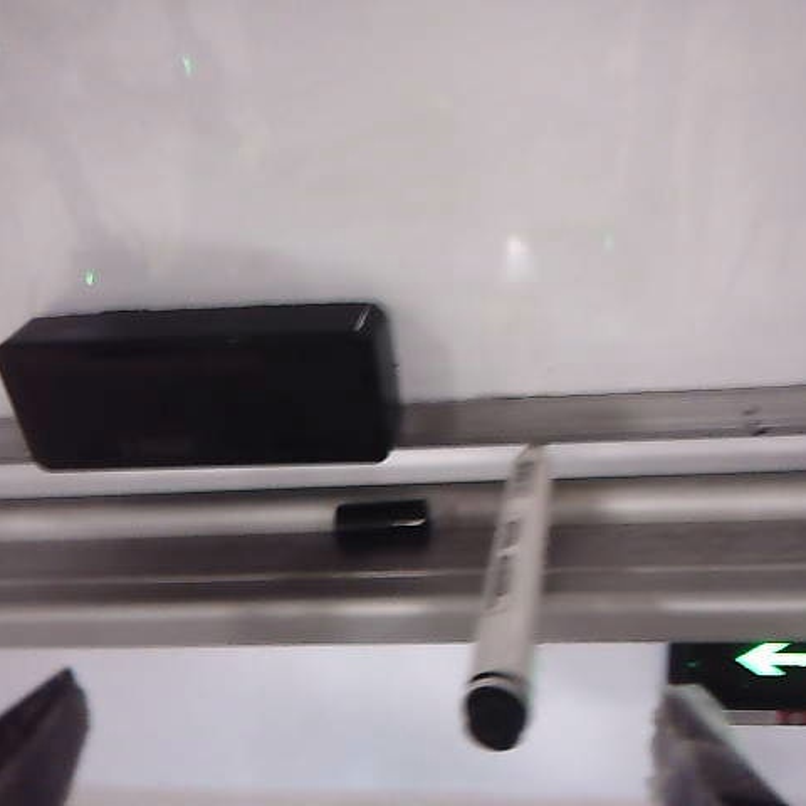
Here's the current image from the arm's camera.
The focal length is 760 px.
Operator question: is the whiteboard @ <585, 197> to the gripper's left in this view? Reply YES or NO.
NO

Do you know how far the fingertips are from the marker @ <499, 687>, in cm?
~8.0 cm

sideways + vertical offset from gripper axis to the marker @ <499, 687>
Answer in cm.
2.2 cm to the right, 6.0 cm down

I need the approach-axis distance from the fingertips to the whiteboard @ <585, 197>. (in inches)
~6.6 in

